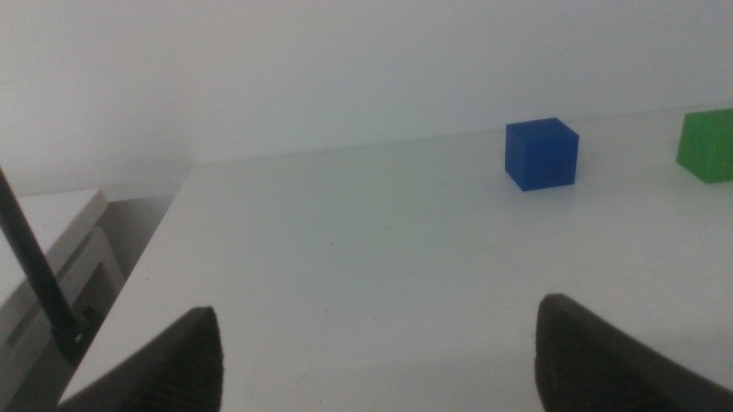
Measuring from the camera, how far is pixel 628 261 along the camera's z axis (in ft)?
1.302

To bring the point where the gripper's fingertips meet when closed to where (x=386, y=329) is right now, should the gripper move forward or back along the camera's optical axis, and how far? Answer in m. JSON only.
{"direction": "forward", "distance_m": 0.247}

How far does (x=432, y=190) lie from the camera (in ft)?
1.748

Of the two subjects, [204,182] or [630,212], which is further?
[204,182]

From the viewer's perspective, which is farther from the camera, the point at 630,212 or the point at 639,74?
the point at 639,74

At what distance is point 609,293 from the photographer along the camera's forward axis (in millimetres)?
369

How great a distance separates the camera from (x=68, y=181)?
0.664 metres

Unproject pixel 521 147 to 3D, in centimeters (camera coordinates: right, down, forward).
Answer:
(14.2, -5.9, 49.3)

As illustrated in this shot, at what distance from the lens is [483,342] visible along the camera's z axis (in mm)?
342

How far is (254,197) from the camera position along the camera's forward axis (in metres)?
0.570

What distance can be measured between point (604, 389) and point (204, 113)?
1.977ft

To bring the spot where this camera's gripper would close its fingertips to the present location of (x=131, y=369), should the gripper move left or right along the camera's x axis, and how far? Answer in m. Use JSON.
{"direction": "left", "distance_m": 0.044}

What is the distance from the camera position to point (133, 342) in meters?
0.384

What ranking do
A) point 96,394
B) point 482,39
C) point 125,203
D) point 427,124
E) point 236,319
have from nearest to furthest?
point 96,394
point 236,319
point 482,39
point 427,124
point 125,203

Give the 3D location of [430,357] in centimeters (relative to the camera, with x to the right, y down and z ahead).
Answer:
(3.8, 9.7, 33.7)

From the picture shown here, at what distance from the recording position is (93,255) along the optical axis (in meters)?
0.598

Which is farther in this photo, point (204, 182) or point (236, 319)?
point (204, 182)

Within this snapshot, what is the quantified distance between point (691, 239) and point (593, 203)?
8.7 centimetres

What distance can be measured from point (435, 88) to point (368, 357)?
372mm

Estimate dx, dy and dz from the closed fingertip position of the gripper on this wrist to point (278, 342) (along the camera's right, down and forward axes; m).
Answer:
(-0.070, 0.066, 0.247)

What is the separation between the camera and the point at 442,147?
0.625 meters

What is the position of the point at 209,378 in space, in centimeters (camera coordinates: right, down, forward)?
(-3.4, 3.5, 10.8)

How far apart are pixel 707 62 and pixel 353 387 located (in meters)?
0.569

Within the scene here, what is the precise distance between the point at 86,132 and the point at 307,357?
455 mm

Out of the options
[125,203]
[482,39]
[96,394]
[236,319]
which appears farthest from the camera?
[125,203]

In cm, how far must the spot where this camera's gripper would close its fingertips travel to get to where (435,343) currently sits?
23.9
